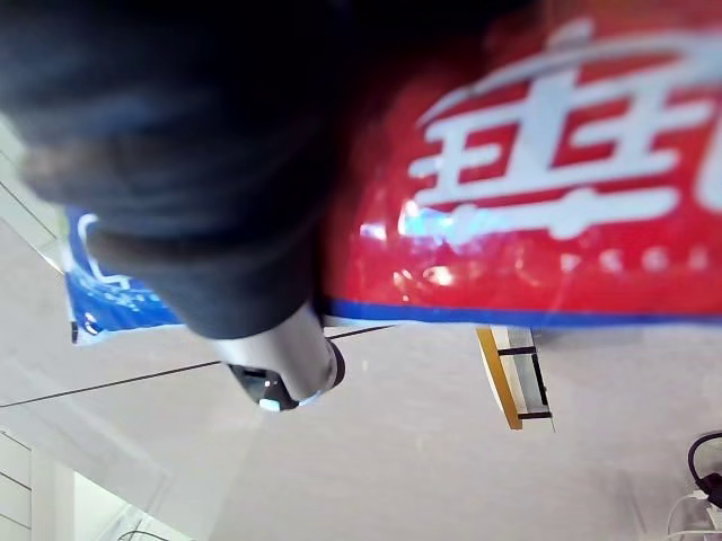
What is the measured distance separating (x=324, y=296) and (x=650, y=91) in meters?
0.118

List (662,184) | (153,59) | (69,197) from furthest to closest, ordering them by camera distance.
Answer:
(662,184) > (69,197) > (153,59)

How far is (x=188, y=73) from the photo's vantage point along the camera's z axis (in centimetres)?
5.6

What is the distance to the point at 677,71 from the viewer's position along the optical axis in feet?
0.318

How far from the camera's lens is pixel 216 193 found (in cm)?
6.7

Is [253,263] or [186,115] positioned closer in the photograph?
[186,115]

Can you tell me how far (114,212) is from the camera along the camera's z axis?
0.075m

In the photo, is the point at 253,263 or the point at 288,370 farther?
the point at 288,370

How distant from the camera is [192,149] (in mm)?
62

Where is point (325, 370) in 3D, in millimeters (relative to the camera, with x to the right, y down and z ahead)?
(-10, 35, 138)

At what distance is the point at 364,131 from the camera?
107mm

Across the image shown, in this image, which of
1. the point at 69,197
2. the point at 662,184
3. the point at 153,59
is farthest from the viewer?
the point at 662,184

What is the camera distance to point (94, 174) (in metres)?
0.068

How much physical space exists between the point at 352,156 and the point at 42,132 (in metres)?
0.076

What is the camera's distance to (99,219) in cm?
7.9

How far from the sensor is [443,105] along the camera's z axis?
104mm

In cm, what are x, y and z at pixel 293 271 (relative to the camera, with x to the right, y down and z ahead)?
(-1.5, -0.3, 8.9)

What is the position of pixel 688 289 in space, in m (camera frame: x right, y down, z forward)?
(0.113, 0.002, 0.113)

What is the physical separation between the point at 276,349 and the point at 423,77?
9.5 centimetres

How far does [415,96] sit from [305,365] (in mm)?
98

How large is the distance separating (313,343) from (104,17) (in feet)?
0.331

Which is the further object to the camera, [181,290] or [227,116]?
[181,290]
